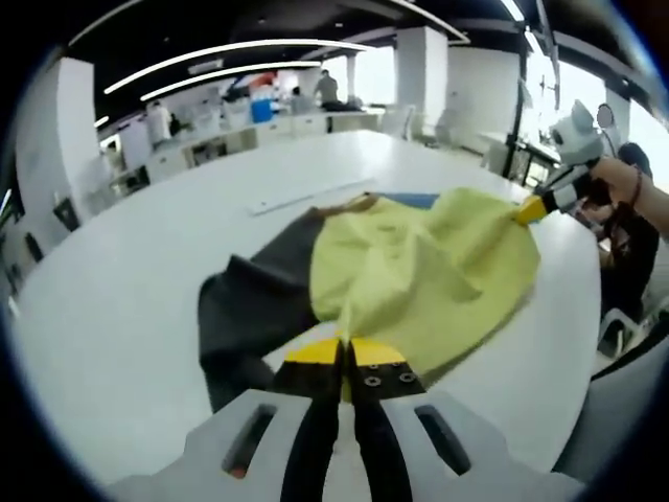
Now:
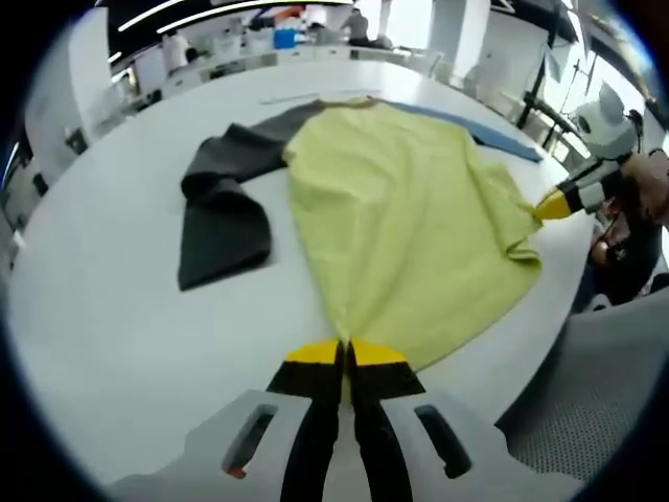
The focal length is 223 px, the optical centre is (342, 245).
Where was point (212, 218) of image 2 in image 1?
hidden
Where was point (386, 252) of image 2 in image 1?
hidden
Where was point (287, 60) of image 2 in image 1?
[267, 136]
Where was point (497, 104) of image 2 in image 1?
[470, 143]
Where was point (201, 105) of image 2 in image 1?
[185, 207]
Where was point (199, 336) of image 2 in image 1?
out of view
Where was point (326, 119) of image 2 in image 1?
[333, 244]
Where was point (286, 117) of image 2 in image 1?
[287, 243]
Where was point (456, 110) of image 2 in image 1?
[453, 186]
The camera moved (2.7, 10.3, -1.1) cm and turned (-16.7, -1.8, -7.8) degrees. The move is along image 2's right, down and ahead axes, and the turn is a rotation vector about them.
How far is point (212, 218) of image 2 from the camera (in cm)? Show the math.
Same point in image 1: hidden, so can't triangulate
Depth by eye ~ 17.5 cm
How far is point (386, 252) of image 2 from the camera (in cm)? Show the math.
Same point in image 1: hidden, so can't triangulate
Depth by eye ~ 16.6 cm
